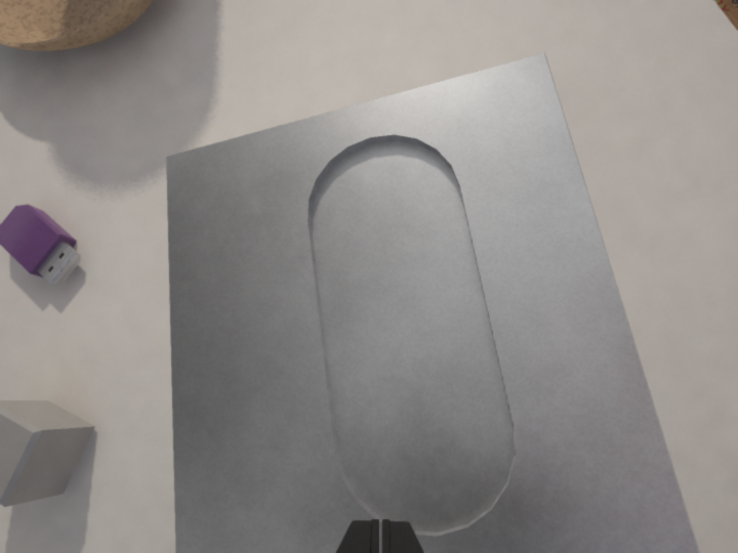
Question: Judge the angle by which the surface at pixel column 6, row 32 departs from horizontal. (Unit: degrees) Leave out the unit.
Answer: 50

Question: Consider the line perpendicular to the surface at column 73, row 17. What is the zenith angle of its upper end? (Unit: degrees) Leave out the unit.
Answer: 0

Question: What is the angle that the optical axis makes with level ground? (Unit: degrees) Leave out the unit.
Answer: 71

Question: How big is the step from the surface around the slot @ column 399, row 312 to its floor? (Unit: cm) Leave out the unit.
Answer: 0.4

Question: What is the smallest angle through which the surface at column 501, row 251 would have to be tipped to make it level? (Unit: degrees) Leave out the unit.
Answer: 0

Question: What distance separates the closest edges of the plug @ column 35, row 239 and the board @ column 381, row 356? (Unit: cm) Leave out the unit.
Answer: 4.2

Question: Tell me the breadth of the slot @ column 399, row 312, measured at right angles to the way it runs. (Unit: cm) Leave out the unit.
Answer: 4.8

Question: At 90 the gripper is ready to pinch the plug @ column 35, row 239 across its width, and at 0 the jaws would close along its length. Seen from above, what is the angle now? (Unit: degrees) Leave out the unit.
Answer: 36

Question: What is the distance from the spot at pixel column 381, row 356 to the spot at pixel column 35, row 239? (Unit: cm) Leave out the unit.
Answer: 14.0

